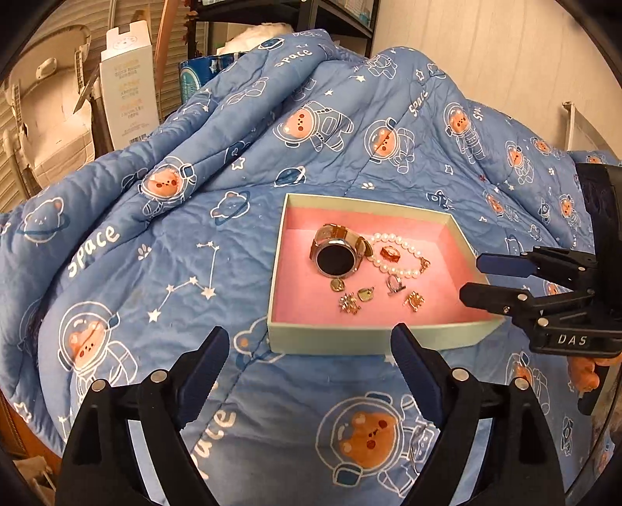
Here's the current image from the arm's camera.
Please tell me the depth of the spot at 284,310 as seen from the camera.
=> ~20.1 cm
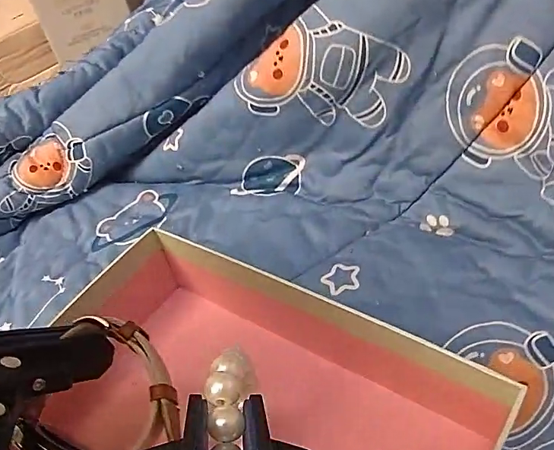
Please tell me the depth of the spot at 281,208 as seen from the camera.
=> ~30.8 cm
